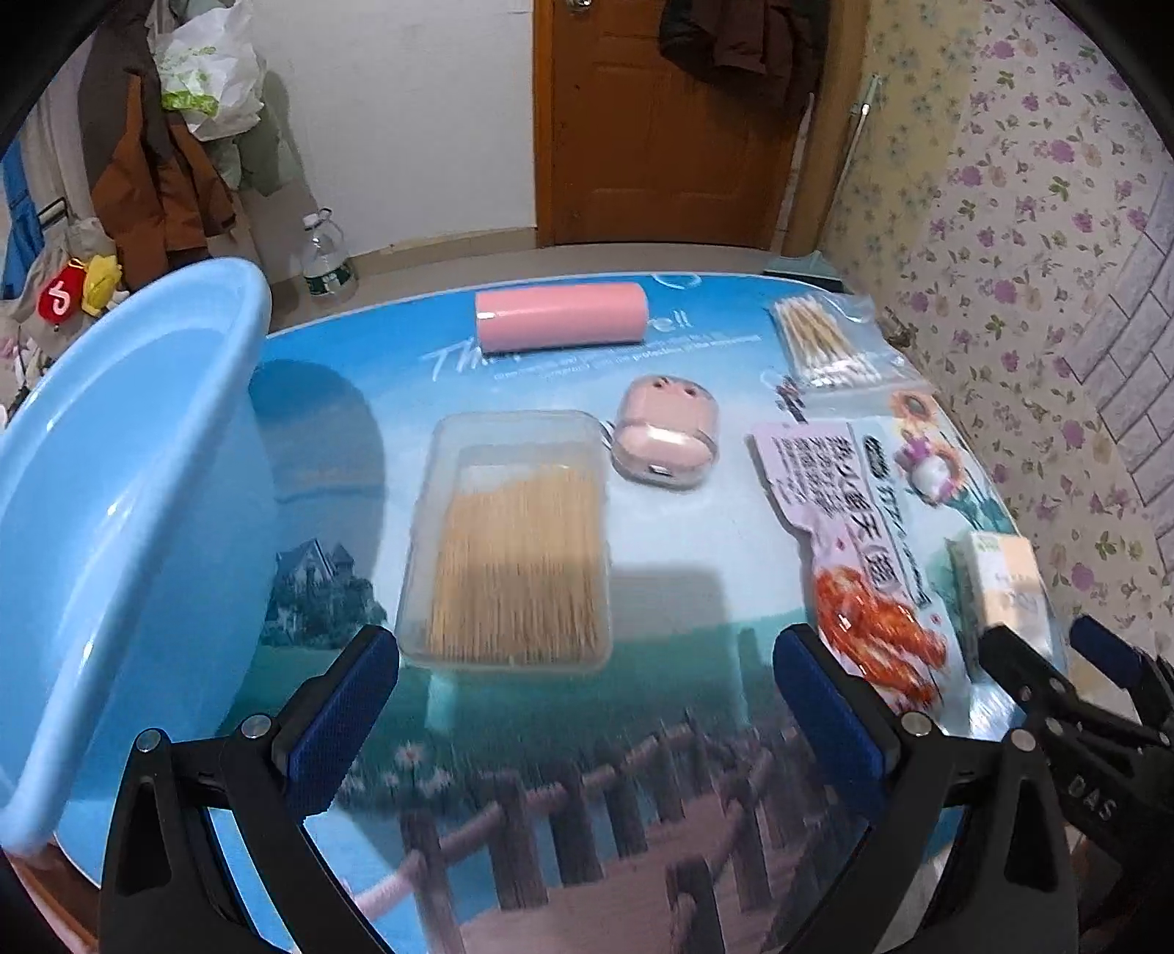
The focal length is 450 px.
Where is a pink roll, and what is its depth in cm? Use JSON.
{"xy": [536, 316], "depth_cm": 20.9}
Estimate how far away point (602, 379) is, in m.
0.21
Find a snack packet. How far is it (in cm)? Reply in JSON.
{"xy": [886, 627], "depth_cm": 13.5}
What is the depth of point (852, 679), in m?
0.07
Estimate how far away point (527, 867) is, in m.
0.10
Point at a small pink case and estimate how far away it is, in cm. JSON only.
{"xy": [666, 425], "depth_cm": 16.4}
